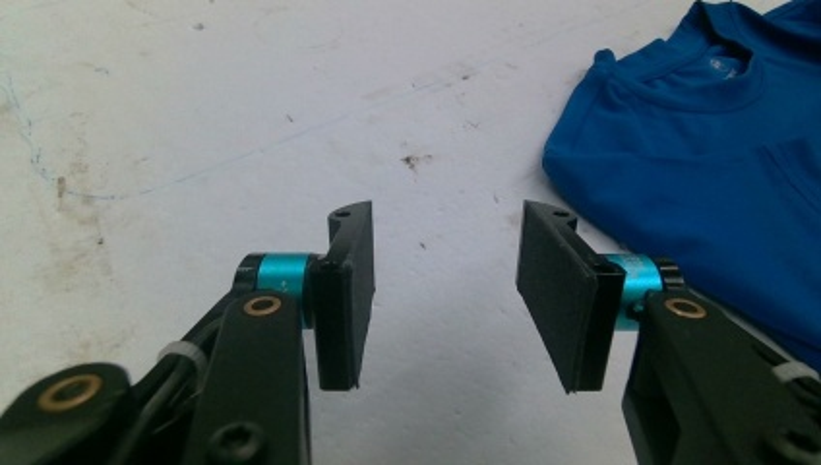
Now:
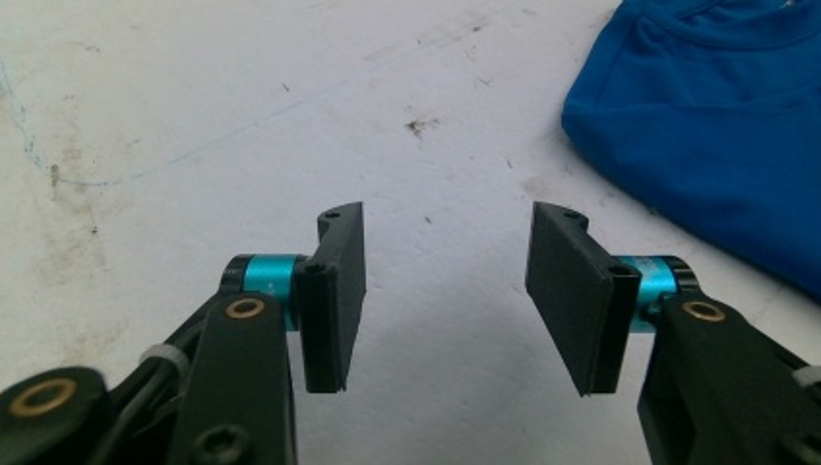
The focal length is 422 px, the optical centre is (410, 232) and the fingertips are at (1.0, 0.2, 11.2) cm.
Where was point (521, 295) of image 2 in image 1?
[506, 315]
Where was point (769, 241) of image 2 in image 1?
[722, 275]
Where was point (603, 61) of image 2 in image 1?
[577, 113]
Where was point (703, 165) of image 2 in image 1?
[665, 208]
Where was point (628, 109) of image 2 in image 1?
[600, 156]
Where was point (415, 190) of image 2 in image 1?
[410, 218]
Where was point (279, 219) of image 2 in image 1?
[283, 239]
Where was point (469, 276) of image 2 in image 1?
[460, 297]
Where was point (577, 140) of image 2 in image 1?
[556, 180]
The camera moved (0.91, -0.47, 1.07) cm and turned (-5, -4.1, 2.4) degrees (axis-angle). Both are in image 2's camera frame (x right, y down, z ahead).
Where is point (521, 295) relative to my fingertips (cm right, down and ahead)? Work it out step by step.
Match in image 1: (506, 315)
Lens distortion: small
With the camera's turn undone = (506, 315) rotated by (5, 4.1, -2.4) degrees = (540, 274)
Shift in y = 274 - 295 = -21 px
Pixels from centre = 274 - 232 = 42 px
Depth = (focal length × move down - pixels from centre × move ahead) / shift = (422 × (-0.47) - 42 × 1.07) / (-21) = (-198.34 - 44.94) / (-21) = -243.28 / (-21) = 11.6 cm
Right of the camera = (x - centre x) × depth / focal length = (521 - 410) × 11.6 / 422 = 3.1 cm
Down from the camera = (y - centre y) × depth / focal length = (295 - 232) × 11.6 / 422 = 1.7 cm
From the fingertips = (right, down, depth) - fingertips = (3.1, 1.7, 11.6) - (1.0, 0.2, 11.2) = (2.1, 1.5, 0.4) cm
Between the fingers? maybe
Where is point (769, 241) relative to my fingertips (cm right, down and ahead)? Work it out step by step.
Match in image 1: (722, 275)
Lens distortion: small
With the camera's turn undone = (722, 275) rotated by (5, 4.1, -2.4) degrees = (771, 225)
Shift in y = 225 - 241 = -16 px
Pixels from centre = 225 - 232 = -7 px
Depth = (focal length × move down - pixels from centre × move ahead) / shift = (422 × (-0.47) - (-7) × 1.07) / (-16) = (-198.34 - (-7.49)) / (-16) = -190.85 / (-16) = 11.9 cm
Right of the camera = (x - centre x) × depth / focal length = (769 - 410) × 11.9 / 422 = 10.1 cm
Down from the camera = (y - centre y) × depth / focal length = (241 - 232) × 11.9 / 422 = 0.3 cm
From the fingertips = (right, down, depth) - fingertips = (10.1, 0.3, 11.9) - (1.0, 0.2, 11.2) = (9.1, 0.1, 0.7) cm
Between the fingers? no
